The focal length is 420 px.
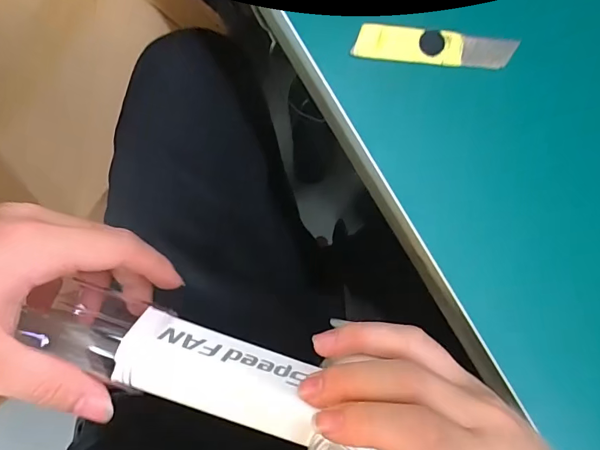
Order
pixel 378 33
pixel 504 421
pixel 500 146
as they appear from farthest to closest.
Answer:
pixel 500 146 → pixel 378 33 → pixel 504 421

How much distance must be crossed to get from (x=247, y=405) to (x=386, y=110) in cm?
79.3

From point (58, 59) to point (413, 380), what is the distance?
22.54 inches

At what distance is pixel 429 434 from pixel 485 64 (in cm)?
21.0

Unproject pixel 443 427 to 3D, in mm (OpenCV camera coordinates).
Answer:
(55, 78, 163)

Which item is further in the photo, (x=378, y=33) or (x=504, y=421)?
(x=378, y=33)

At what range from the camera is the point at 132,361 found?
0.190 m

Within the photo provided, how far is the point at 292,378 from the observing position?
20.0 cm

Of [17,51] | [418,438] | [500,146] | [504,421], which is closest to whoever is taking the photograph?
[418,438]

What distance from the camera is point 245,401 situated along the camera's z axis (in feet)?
0.643

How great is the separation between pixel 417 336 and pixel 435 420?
1.76 inches

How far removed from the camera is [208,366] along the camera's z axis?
0.197 m

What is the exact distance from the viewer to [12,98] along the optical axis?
1.732 ft

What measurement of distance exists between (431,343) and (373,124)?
2.502 ft

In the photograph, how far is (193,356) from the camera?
197 millimetres

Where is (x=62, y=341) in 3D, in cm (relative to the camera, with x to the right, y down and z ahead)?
(-12.4, 6.1, 22.1)

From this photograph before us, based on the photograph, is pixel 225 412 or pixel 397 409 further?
pixel 225 412

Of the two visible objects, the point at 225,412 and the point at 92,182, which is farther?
the point at 92,182

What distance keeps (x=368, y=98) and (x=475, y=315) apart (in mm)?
509

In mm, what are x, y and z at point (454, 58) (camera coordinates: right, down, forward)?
(92, -99, 252)

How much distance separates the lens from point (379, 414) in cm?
16.2

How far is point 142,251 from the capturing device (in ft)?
0.676

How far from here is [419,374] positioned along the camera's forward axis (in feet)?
0.588
